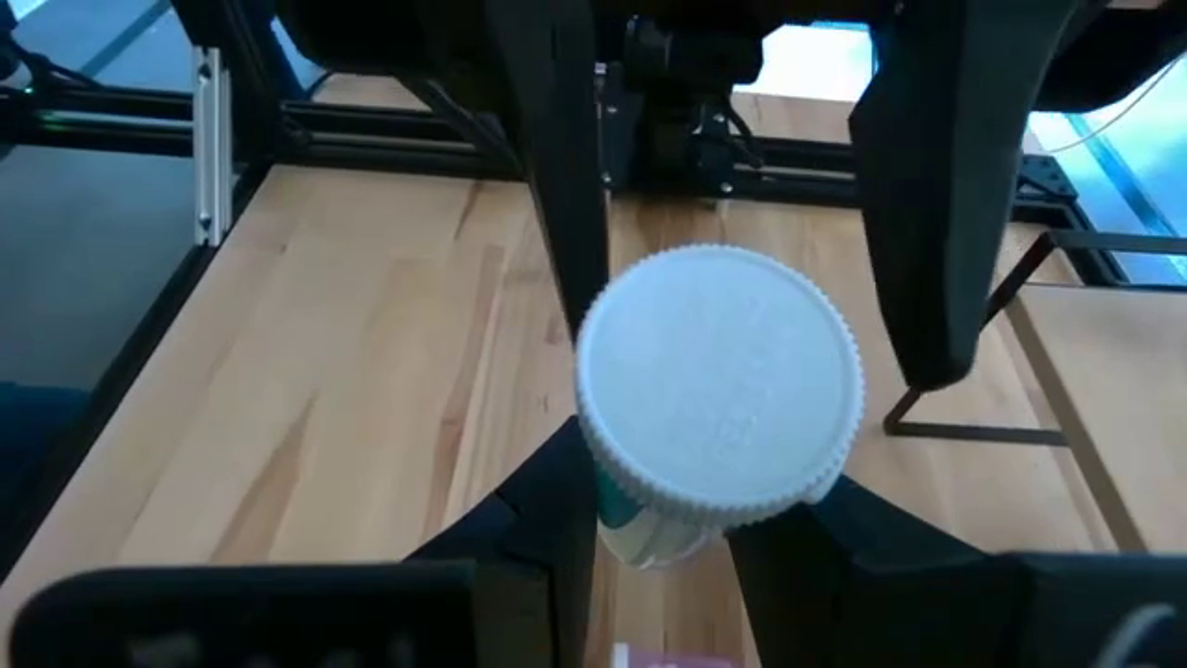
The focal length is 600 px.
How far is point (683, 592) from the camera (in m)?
0.337
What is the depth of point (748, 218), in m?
0.533
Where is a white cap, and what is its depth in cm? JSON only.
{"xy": [718, 364], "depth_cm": 6.3}
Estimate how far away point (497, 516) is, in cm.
6.8
